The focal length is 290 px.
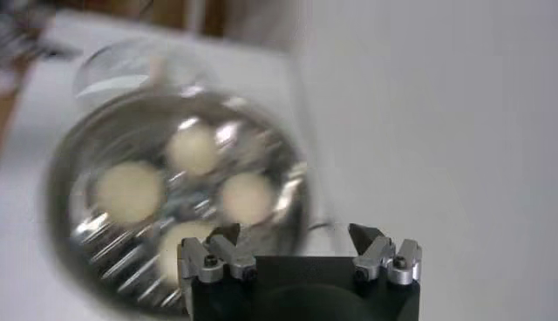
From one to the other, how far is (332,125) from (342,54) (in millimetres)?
154

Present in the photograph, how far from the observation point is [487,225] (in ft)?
1.049

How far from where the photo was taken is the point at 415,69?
42.9cm

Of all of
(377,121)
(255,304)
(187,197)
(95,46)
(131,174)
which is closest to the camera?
(255,304)

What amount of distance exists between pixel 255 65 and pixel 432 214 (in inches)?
23.81

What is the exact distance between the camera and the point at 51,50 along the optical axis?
0.594 m

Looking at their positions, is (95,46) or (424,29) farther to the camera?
(95,46)

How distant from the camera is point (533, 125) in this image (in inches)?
11.13

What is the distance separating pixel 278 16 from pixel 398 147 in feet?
2.499

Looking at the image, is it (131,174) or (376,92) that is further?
(376,92)

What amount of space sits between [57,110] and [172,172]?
13.61 inches

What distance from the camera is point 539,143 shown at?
0.278 meters

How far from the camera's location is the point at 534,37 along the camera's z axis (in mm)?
286

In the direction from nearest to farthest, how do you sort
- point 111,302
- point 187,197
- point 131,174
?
point 111,302
point 131,174
point 187,197

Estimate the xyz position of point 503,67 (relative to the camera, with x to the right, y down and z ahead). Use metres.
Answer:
(0.243, -0.103, 0.311)

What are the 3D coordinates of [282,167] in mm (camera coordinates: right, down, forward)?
(1, 8, 395)

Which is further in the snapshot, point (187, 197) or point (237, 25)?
point (237, 25)

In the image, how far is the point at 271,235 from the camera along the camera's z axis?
37.9 centimetres

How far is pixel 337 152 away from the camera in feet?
2.031

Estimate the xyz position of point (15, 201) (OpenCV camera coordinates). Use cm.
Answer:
(-42.6, 6.4, 45.2)

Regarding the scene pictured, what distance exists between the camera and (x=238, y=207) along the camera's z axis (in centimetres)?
37.6

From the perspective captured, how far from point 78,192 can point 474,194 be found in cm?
46.7

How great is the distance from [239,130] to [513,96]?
1.100 ft
